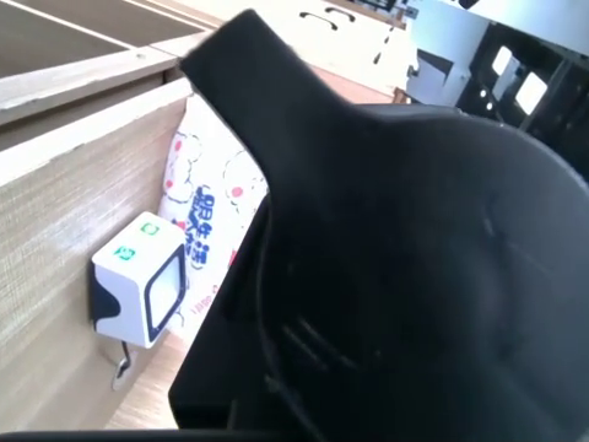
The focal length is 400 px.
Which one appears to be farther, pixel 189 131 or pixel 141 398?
pixel 141 398

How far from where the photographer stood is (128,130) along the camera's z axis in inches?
15.21

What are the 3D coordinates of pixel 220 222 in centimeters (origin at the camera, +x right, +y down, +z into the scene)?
(-8.4, 0.2, 46.6)

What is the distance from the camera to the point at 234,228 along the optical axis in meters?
0.465

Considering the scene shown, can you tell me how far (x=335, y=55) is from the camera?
1.001 m

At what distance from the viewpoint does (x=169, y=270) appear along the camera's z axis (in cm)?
44.6

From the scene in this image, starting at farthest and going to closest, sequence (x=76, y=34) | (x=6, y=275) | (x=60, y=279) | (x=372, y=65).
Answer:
1. (x=372, y=65)
2. (x=76, y=34)
3. (x=60, y=279)
4. (x=6, y=275)

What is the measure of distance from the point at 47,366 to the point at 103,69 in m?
0.346

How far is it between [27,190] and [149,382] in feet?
1.618

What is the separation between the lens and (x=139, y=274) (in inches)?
15.74

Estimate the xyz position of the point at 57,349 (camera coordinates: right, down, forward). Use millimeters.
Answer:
(-233, 126, 407)

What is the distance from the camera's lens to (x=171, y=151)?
459 millimetres

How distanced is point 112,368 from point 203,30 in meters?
0.691

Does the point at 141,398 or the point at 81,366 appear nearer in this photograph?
the point at 81,366

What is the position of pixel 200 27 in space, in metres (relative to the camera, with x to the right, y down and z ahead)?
(-0.203, -0.423, 0.884)

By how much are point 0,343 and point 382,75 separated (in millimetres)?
874

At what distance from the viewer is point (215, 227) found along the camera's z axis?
1.539ft

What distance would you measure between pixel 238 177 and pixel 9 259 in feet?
0.724

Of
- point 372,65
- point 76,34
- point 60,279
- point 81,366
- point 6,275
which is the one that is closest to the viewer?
point 6,275

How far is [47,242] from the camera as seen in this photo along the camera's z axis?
33.2 cm

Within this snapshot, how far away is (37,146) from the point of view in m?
0.306

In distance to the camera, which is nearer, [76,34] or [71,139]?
[71,139]

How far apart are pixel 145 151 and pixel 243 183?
10.7 cm
